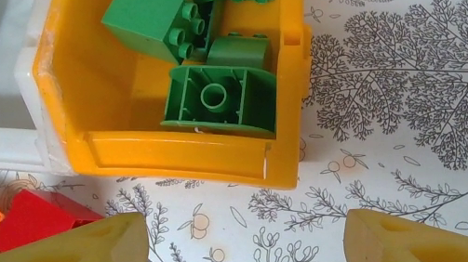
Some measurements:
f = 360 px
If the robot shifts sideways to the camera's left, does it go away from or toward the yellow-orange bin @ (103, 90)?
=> Toward.
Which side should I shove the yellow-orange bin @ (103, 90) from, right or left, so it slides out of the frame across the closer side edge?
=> Right.
